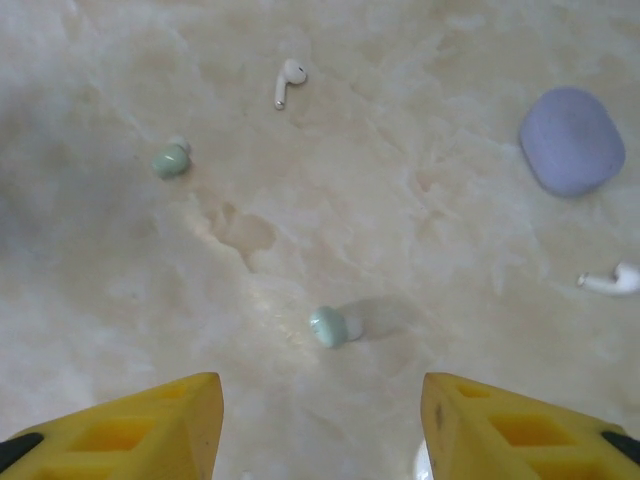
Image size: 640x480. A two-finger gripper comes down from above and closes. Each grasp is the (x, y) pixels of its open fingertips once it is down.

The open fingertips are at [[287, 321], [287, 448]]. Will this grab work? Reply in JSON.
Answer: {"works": false, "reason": "misses"}

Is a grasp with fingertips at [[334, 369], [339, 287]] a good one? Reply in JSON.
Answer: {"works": true}

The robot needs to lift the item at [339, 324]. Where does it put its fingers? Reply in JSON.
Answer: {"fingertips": [[296, 340], [367, 312]]}

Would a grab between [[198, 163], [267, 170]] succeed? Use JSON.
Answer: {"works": false, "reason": "misses"}

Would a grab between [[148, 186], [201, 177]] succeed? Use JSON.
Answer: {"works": false, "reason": "slips"}

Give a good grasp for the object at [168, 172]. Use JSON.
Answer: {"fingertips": [[140, 165], [208, 157]]}

